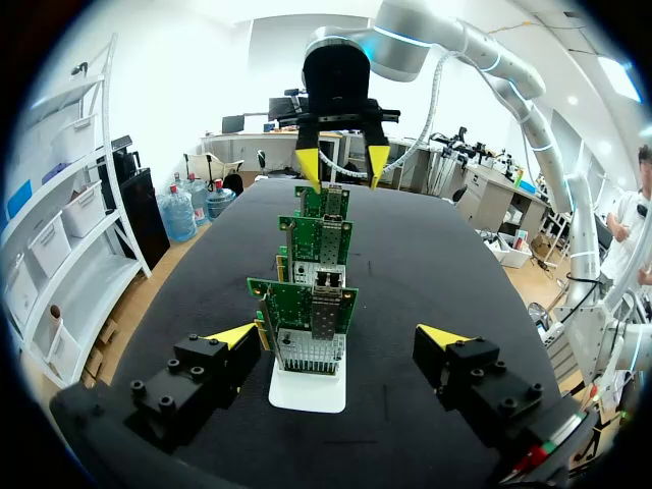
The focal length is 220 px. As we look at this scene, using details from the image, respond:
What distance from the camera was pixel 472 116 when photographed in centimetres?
214.5

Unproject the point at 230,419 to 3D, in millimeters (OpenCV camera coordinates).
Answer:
(-108, 175, 148)

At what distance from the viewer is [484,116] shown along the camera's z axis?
208.1 centimetres

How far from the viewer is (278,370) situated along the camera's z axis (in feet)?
0.667

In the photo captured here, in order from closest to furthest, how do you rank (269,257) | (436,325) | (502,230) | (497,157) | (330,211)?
(330,211) < (436,325) < (269,257) < (502,230) < (497,157)

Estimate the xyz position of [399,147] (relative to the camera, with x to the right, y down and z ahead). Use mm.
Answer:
(834, -1337, 2500)

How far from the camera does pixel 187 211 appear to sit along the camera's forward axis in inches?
57.68

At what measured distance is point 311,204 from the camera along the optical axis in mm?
251

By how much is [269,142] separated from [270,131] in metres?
0.607

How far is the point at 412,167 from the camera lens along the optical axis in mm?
2664

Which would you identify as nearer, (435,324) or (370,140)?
(370,140)

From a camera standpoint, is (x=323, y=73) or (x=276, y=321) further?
(x=323, y=73)

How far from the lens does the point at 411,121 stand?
2402 millimetres

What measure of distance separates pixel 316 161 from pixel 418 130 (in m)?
2.952

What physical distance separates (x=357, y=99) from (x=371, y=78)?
9.416ft

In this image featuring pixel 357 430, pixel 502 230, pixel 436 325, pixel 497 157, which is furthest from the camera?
pixel 497 157

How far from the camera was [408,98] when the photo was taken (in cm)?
222.9

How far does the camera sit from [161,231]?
130.9cm

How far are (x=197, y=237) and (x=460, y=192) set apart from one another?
7.163ft

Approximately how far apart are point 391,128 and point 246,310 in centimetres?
294.0

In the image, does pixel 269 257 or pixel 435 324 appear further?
pixel 269 257

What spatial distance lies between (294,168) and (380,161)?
297.3cm

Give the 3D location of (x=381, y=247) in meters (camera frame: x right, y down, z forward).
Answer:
(0.091, -0.004, 0.423)
